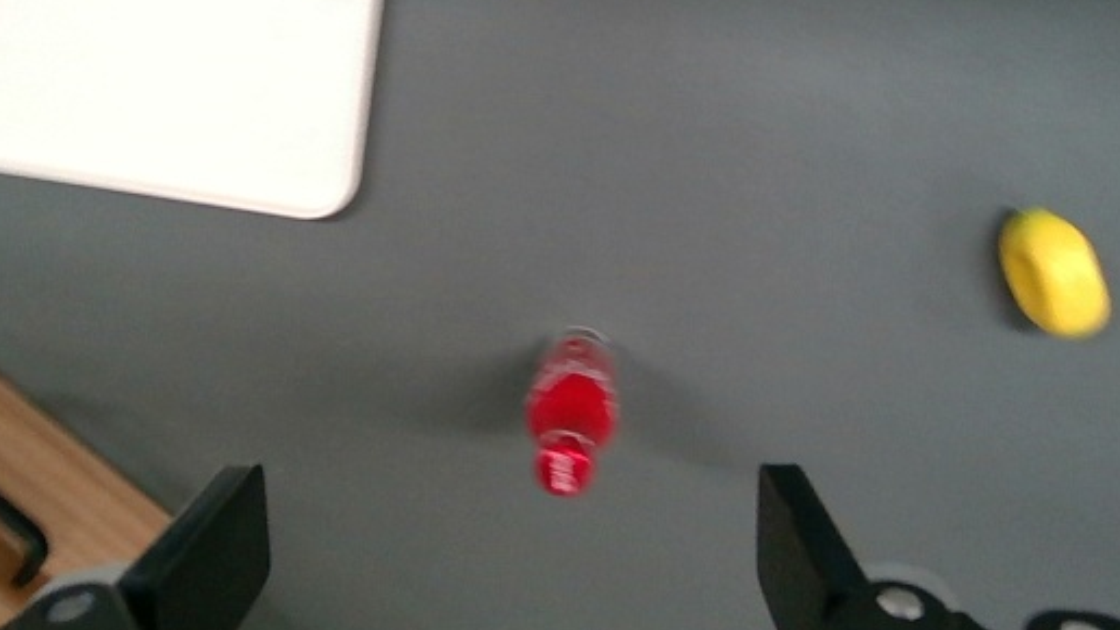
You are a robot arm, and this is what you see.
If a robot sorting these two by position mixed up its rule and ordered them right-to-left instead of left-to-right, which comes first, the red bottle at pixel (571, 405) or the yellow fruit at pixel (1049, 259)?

the yellow fruit

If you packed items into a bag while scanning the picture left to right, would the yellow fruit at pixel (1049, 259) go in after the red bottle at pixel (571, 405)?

yes

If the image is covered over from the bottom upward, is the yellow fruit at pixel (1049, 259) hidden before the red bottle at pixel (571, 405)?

no

